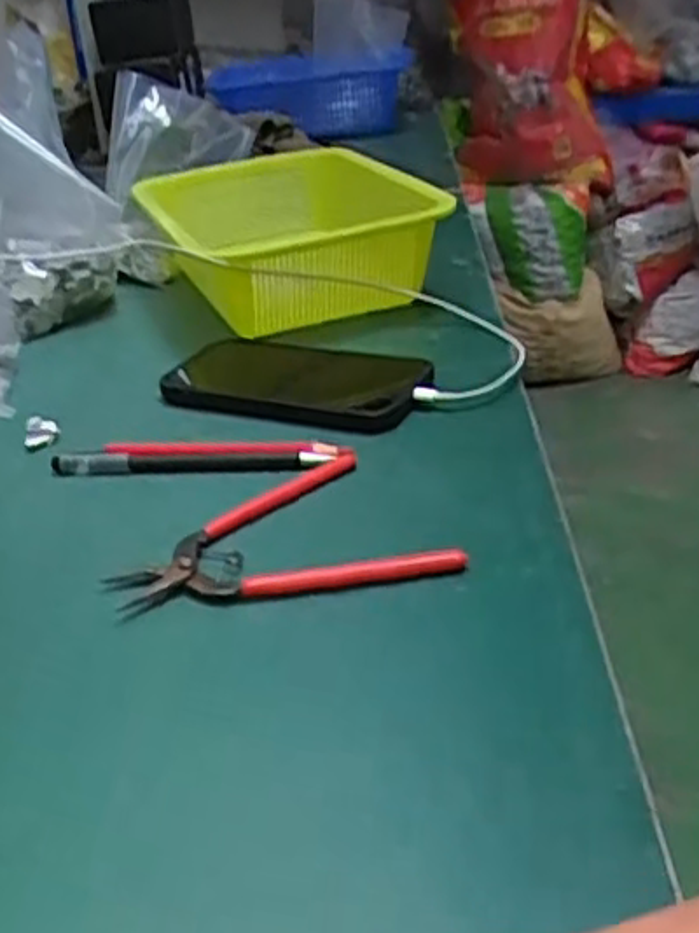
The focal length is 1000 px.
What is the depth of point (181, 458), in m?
0.54
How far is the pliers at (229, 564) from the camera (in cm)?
47.7
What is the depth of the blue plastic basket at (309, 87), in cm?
121.9
